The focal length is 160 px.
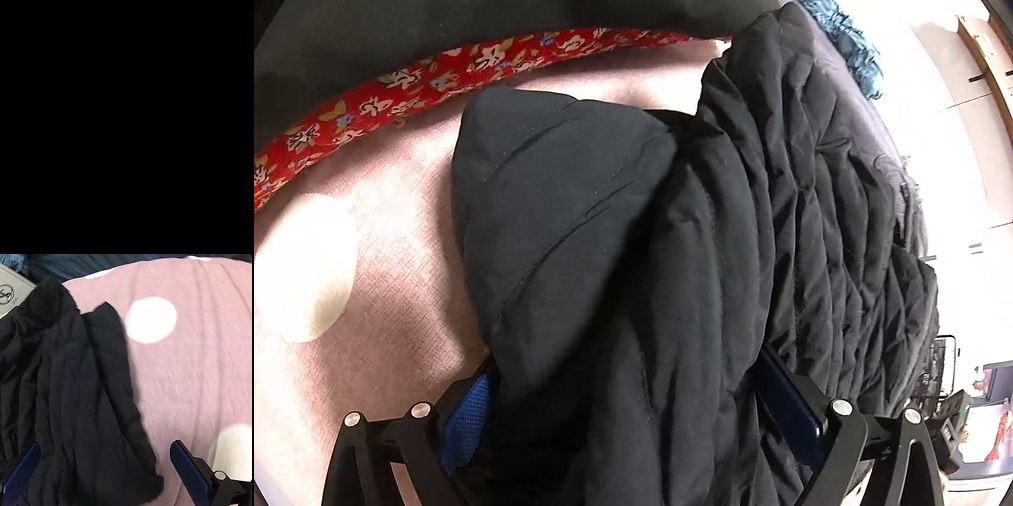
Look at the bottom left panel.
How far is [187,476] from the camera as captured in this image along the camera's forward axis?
83 millimetres

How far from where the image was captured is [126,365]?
6.92 inches

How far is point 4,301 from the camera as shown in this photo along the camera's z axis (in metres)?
0.79

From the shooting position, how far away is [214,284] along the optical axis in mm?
164

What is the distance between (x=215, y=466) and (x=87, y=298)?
28.8 centimetres

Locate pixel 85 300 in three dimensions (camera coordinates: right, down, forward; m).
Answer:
(-0.063, -0.135, 0.241)

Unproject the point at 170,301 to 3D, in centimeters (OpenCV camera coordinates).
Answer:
(5.9, -9.9, 18.2)

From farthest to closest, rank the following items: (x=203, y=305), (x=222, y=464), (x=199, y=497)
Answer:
(x=203, y=305), (x=222, y=464), (x=199, y=497)

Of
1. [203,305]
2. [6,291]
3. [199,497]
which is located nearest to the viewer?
[199,497]

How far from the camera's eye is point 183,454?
92 millimetres

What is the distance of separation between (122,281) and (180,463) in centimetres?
24.9

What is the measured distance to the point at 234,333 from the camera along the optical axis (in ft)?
0.47

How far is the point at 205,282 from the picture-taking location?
0.17m

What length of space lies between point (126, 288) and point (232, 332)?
15.7 cm

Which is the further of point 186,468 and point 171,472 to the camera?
point 171,472

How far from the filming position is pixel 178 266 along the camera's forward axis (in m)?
0.19

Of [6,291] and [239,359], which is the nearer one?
[239,359]

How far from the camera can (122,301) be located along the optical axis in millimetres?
209

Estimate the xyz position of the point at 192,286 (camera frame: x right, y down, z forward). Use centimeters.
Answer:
(9.2, -12.4, 17.6)

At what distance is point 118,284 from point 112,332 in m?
0.10

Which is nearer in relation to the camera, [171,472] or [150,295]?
[171,472]

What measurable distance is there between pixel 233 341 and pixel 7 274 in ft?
4.18

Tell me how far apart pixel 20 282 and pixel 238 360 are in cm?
129.5
